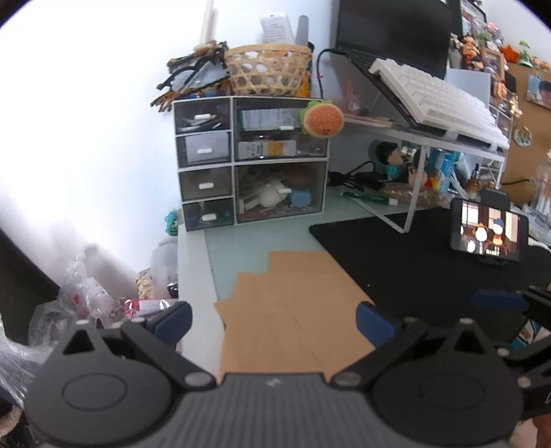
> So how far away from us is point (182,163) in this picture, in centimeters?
I'd estimate 30.5 cm.
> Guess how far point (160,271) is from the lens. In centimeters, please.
I'd say 44.8 cm.
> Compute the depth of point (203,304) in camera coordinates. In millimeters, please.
234 mm, roughly.
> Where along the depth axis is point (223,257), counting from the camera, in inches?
The camera is 12.0 in from point (223,257).
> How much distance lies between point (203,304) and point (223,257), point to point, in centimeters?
It's about 8.2 cm.
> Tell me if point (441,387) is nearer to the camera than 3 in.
Yes.
